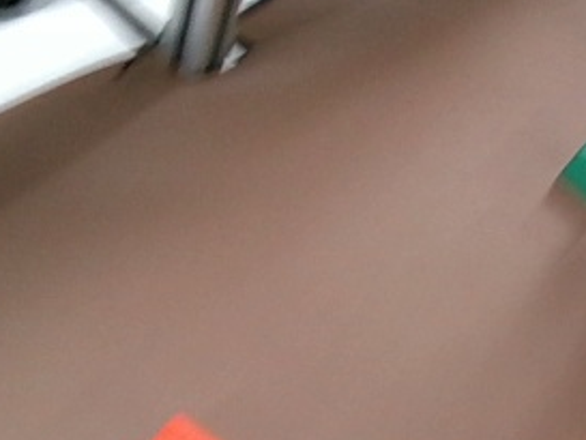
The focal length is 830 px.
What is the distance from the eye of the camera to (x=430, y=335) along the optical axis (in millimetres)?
647

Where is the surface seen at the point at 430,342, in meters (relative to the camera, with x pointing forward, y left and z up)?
(0.644, -0.108, -0.096)

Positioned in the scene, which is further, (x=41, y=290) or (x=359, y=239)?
(x=359, y=239)

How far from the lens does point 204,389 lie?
57.9cm

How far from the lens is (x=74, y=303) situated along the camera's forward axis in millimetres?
587

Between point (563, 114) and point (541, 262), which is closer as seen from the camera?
point (541, 262)

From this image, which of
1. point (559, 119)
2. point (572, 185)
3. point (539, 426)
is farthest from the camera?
point (559, 119)

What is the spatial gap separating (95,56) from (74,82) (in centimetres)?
2.7

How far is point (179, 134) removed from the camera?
0.691 metres

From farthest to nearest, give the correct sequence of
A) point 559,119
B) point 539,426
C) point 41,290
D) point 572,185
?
point 559,119 → point 572,185 → point 539,426 → point 41,290

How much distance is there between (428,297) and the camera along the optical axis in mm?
665

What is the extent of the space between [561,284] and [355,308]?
19.6 cm

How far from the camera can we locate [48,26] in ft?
2.297

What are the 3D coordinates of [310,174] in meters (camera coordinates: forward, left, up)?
(0.701, -0.016, 0.036)

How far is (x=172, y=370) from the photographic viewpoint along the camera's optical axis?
1.910ft

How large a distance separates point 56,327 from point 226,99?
0.811 ft

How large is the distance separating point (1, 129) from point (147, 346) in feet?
0.642

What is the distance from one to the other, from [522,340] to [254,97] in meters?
0.305

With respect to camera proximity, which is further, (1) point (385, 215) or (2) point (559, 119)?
(2) point (559, 119)

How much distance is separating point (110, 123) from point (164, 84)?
0.202ft

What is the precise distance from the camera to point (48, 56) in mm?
685

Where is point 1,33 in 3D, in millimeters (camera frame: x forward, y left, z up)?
(685, 216, 139)

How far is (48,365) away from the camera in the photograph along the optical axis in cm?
56.0
